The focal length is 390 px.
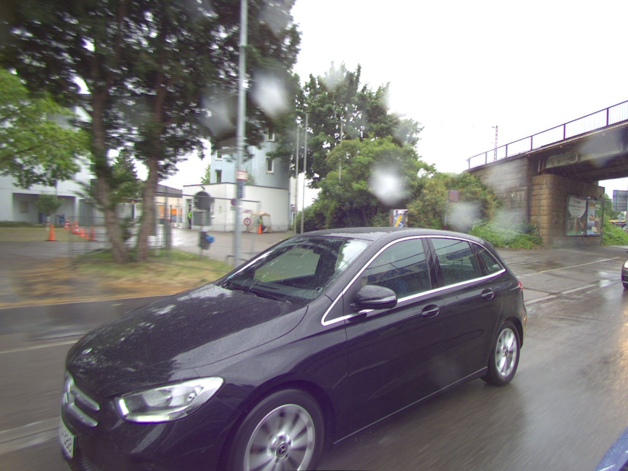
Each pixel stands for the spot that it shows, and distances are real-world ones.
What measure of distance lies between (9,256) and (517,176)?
93.5 feet

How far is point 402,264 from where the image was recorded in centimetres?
352

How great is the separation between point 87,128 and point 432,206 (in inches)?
567

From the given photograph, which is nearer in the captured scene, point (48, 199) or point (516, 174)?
point (516, 174)

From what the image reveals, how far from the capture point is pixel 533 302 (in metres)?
8.21

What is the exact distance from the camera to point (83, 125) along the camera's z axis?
9657mm

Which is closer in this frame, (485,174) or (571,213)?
(571,213)

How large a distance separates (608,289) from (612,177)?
25895mm

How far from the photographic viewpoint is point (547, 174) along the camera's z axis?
2442cm

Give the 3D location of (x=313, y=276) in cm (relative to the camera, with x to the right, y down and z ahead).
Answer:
(0, 42, 414)

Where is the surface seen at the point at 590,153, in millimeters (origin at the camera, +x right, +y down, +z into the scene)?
(15852, -4542, 21700)

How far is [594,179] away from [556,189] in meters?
10.5

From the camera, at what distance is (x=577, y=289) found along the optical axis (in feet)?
33.1

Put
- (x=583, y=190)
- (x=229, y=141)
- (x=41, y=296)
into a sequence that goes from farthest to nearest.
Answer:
(x=583, y=190) → (x=229, y=141) → (x=41, y=296)

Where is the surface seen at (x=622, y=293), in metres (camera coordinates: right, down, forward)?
(7.52, 1.37, 9.23)

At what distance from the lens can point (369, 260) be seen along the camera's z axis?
9.45ft

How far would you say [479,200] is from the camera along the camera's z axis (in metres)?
19.7

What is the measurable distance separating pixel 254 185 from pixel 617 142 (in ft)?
79.4

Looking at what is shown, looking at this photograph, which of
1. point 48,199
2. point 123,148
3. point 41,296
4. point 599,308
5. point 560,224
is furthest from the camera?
point 48,199

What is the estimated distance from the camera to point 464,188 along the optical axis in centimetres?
2021

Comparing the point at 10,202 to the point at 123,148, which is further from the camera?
the point at 10,202

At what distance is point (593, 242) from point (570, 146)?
426 inches

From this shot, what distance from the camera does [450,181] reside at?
22219 millimetres
